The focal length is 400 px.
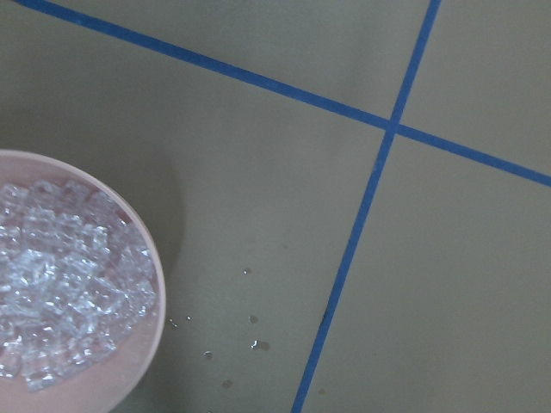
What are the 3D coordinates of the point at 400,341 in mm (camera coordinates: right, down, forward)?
(127, 140, 408)

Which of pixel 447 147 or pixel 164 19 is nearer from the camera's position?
pixel 164 19

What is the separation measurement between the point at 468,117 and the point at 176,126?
0.915 ft

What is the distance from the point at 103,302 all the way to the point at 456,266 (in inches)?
13.18

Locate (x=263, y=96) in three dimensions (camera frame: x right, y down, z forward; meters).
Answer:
(-0.011, -0.098, 0.360)

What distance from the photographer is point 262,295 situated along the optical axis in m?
0.382

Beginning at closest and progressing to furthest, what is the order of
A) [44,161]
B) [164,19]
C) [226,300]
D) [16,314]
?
1. [44,161]
2. [16,314]
3. [164,19]
4. [226,300]

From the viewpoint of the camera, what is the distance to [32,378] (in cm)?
31.5

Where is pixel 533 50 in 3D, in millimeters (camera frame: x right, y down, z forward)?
(253, -153, 390)

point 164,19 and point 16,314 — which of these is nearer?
point 16,314

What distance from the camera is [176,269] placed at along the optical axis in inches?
14.48

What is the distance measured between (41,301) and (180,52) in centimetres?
23.2

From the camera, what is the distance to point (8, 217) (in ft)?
1.017

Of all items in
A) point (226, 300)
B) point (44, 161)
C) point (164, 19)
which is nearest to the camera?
point (44, 161)

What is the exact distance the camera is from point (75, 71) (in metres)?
0.336

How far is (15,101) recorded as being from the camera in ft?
1.092

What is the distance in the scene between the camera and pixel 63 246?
1.016ft

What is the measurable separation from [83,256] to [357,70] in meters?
0.287

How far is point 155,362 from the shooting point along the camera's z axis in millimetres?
375

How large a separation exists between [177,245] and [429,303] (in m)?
0.258

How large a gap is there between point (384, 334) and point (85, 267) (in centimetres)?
28.7

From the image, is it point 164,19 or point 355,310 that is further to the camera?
point 355,310

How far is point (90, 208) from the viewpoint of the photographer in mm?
310
